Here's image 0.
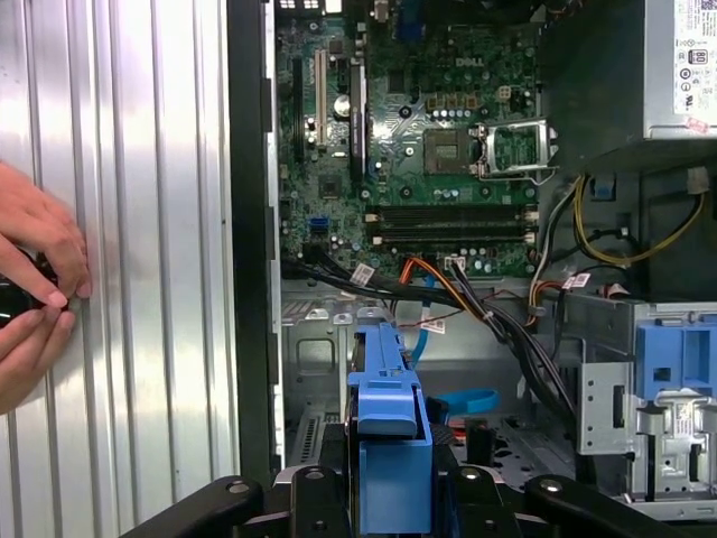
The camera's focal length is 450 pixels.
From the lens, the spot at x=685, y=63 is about 28.0 centimeters away.
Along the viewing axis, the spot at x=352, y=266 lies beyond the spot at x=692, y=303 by 14.2 centimeters.
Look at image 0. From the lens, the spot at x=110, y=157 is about 42.8 centimeters away.
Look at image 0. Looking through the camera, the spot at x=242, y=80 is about 25.6 centimeters away.
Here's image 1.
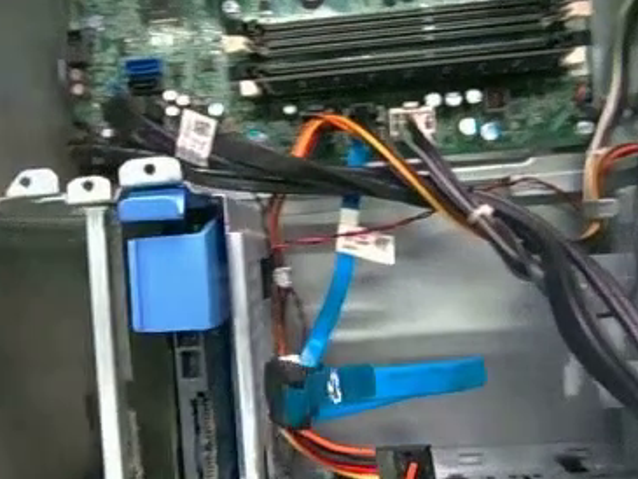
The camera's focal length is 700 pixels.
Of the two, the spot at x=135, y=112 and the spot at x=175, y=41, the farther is the spot at x=175, y=41.
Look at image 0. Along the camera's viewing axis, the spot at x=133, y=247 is 43.4 centimeters out.
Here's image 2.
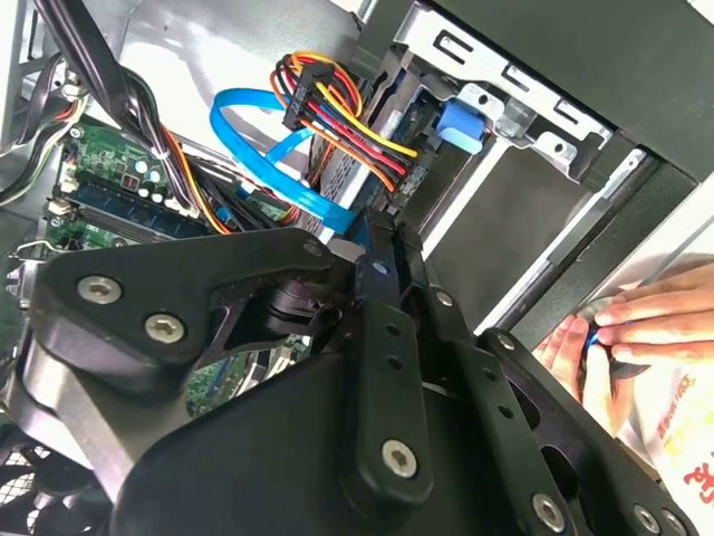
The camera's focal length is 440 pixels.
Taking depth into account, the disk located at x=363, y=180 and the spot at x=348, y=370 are 10.7 centimeters apart.
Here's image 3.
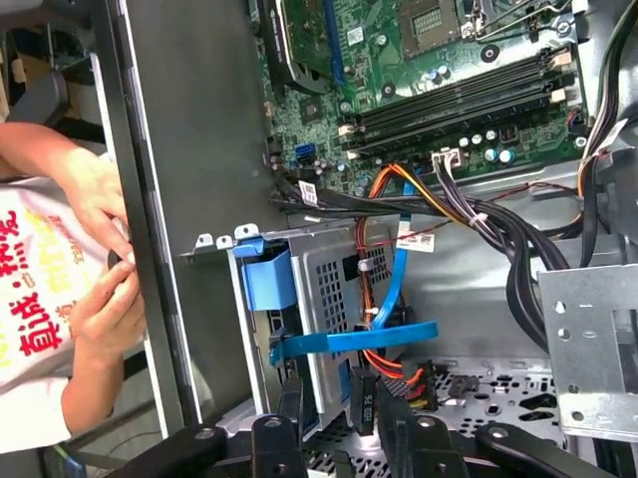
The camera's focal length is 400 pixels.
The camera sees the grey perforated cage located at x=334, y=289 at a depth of 24.6 centimeters.
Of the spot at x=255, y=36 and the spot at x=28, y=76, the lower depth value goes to the spot at x=255, y=36.
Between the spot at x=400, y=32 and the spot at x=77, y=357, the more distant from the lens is the spot at x=77, y=357.
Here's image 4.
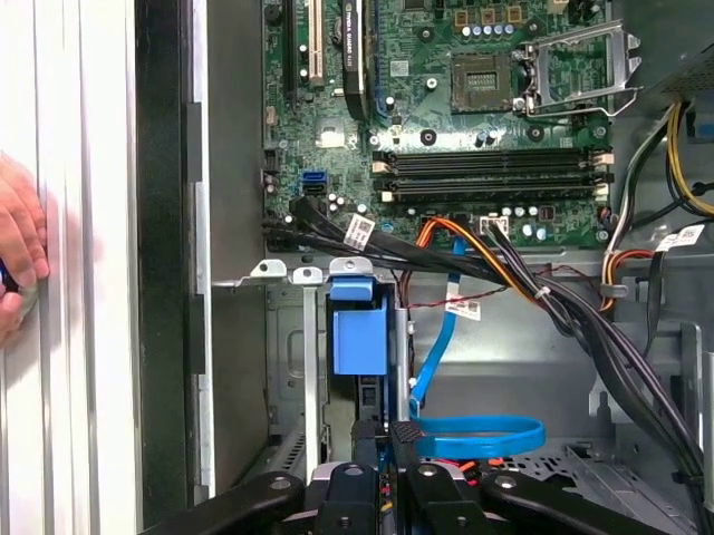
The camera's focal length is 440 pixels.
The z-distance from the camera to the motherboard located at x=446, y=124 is 31.5 centimeters.
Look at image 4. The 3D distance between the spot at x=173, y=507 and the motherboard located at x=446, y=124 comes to 28.0 centimeters.
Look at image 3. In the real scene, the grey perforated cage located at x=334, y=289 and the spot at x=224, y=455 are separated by 14.7 centimeters, point to point.
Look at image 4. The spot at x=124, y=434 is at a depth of 35.6 centimeters.
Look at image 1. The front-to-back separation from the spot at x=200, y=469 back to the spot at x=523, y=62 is 10.8 centimeters.
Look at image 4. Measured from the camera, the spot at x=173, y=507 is 16.9 centimeters away.
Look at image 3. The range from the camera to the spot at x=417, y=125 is 28.9 centimeters.
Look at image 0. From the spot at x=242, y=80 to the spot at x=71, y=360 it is 34.5 centimeters.
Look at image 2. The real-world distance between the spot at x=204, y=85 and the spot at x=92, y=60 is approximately 13.0 centimeters.
